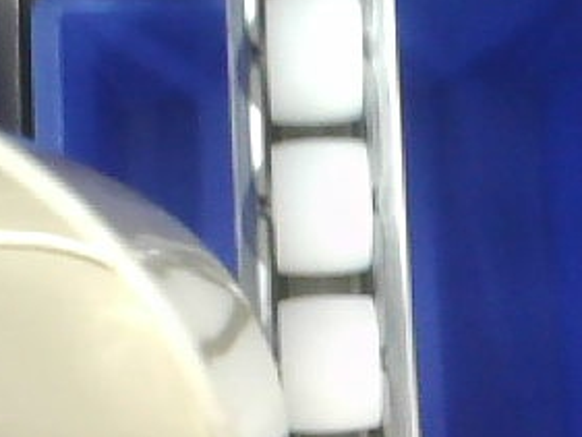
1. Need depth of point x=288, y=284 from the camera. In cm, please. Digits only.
23.0
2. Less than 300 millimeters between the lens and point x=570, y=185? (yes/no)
No.
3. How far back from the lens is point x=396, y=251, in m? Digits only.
0.234
